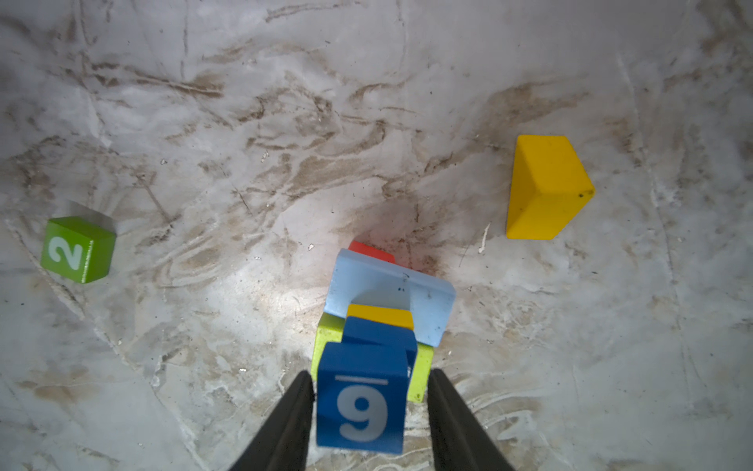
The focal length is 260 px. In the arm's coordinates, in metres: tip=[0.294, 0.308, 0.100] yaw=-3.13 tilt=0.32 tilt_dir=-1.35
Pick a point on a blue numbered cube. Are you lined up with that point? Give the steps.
Blue numbered cube: at (363, 403)
Where the gripper would land: (368, 384)
Error right in the picture ≈ -0.001 m
Error up in the picture ≈ 0.000 m
Picture right, in the arm's axes = (cos(yaw), sin(yaw)) = (cos(-3.13), sin(-3.13)) = (-1.000, -0.012)
Picture up, in the arm's axes = (-sin(yaw), cos(yaw)) = (0.012, -1.000)
Move = error right × picture right + error up × picture up = -0.001 × (-1.000, -0.012) + 0.000 × (0.012, -1.000) = (0.001, 0.000) m
Target = tip + move = (0.294, 0.308) + (0.001, 0.000) = (0.295, 0.308) m
Distance to move = √(0.001² + 0.000²) = 0.001 m
Lined up (within 0.02 m)? 0.001 < 0.02, so yes
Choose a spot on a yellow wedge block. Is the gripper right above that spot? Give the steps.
Yellow wedge block: at (546, 187)
Where the gripper would land: (368, 384)
Error right in the picture ≈ 0.087 m
Error up in the picture ≈ 0.065 m
Picture right, in the arm's axes = (cos(yaw), sin(yaw)) = (cos(-3.13), sin(-3.13)) = (-1.000, -0.012)
Picture up, in the arm's axes = (-sin(yaw), cos(yaw)) = (0.012, -1.000)
Move = error right × picture right + error up × picture up = 0.087 × (-1.000, -0.012) + 0.065 × (0.012, -1.000) = (-0.086, -0.066) m
Target = tip + move = (0.294, 0.308) + (-0.086, -0.066) = (0.208, 0.242) m
Distance to move = √((-0.086)² + (-0.066)²) = 0.108 m
Lined up (within 0.02 m)? 0.108 ≥ 0.02, so no
